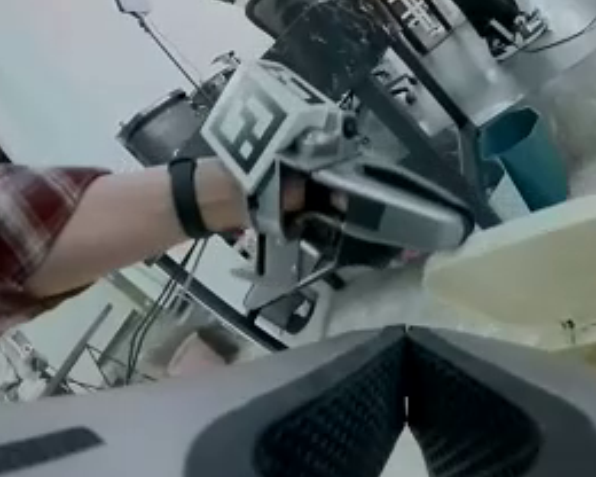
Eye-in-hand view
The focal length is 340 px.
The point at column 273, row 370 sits 9.0 centimeters from the camera.
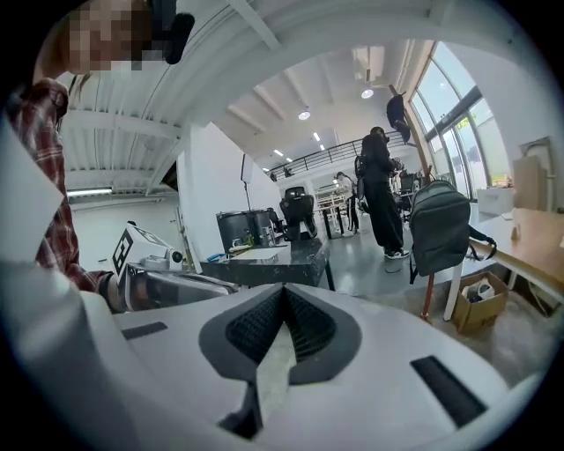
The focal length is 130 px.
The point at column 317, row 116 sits 507.7 centimeters from the camera.
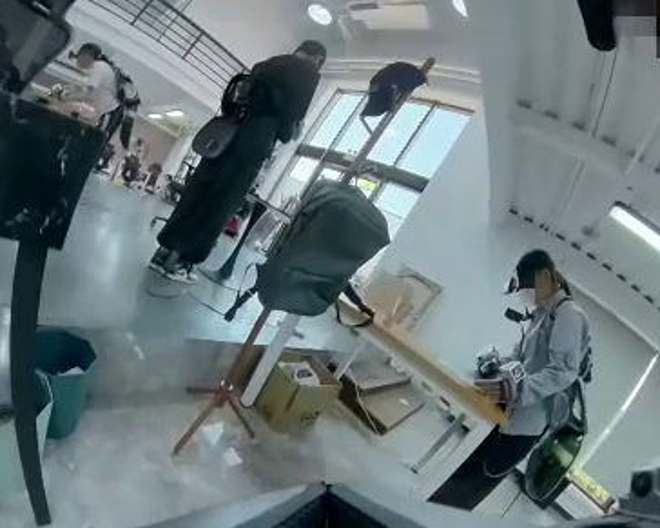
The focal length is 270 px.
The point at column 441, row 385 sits 84.0 centimeters from the camera.
